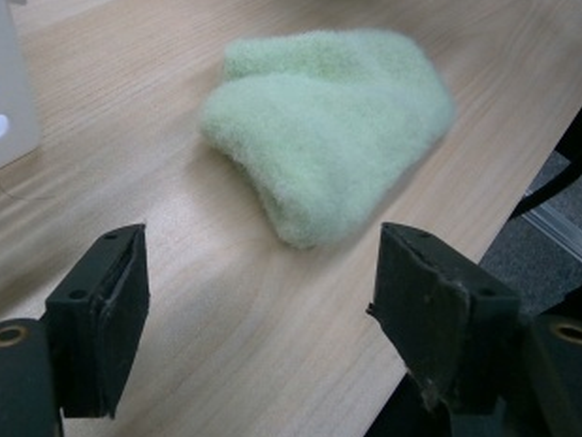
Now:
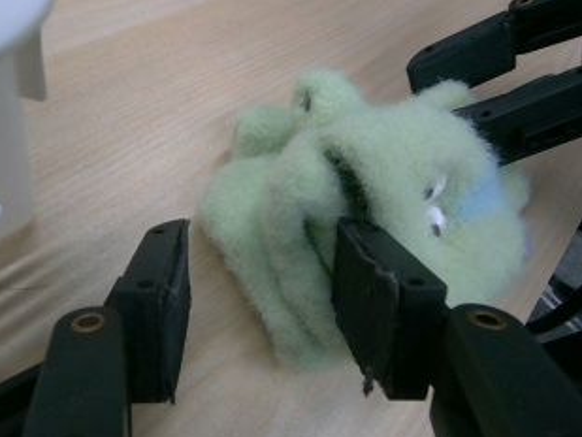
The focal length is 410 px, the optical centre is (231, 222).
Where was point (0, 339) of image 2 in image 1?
[17, 237]
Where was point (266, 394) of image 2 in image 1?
[247, 280]
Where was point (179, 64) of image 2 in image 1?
[161, 25]
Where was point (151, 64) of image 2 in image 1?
[136, 27]
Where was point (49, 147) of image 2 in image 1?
[52, 94]
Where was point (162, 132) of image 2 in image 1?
[147, 78]
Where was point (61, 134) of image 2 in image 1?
[61, 84]
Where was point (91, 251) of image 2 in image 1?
[89, 170]
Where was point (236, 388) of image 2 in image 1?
[219, 275]
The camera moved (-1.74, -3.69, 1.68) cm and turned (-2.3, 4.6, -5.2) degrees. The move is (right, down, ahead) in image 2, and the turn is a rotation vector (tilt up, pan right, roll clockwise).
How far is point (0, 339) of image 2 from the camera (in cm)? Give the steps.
Match in image 1: (17, 237)
Lens distortion: small
With the camera's turn undone = (17, 237) rotated by (2.3, -4.6, 5.2) degrees = (-27, 199)
Parallax in y = 199 - 339 = -140 px
Pixels from centre = 199 - 222 = -23 px
Depth = (focal length * move down - pixels from centre * move ahead) / parallax = (410 * (-3.69) - (-23) * 1.68) / (-140) = (-1512.9 - (-38.64)) / (-140) = -1474.26 / (-140) = 10.5 cm
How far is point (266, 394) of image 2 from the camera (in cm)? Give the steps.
Match in image 1: (247, 280)
Lens distortion: small
With the camera's turn undone = (247, 280) rotated by (2.3, -4.6, 5.2) degrees = (210, 263)
Parallax in y = 263 - 394 = -131 px
Pixels from centre = 263 - 222 = 41 px
Depth = (focal length * move down - pixels from centre * move ahead) / parallax = (410 * (-3.69) - 41 * 1.68) / (-131) = (-1512.9 - 68.88) / (-131) = -1581.78 / (-131) = 12.1 cm
